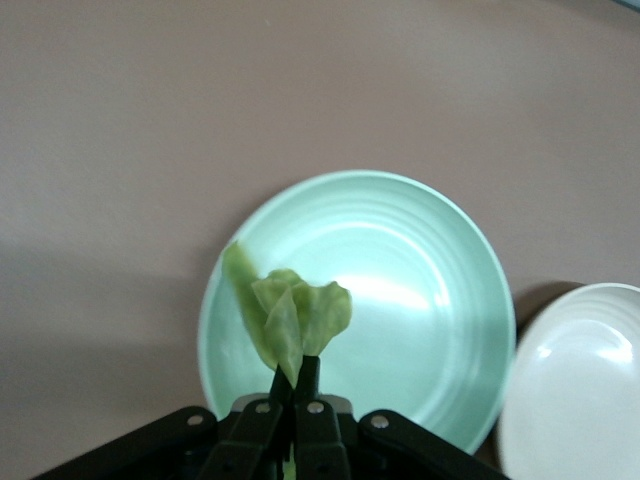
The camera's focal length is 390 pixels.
Compare the depth of pixel 174,158 and the lettuce at 290,318; which is closer to the camera? -> The lettuce at 290,318 is closer to the camera.
How far away does pixel 282,91 sit from the point where this was shot in millimeters? Roughly is fine. -> 246 millimeters or so.
From where this photo was taken, how far away is pixel 619,216 in millimeters? Roughly is fine. -> I'd say 305 millimeters.
What's the range from the camera to pixel 137,379 in millimeters? Roughly is fine. -> It's about 210 millimeters away.
I want to know how far pixel 609,205 is from the camera. Use millimeters. Roughly is fine. -> Its depth is about 304 millimeters.
I want to know how far pixel 384,44 is from the camera. Use millimeters. Roughly is fine. -> About 268 millimeters.
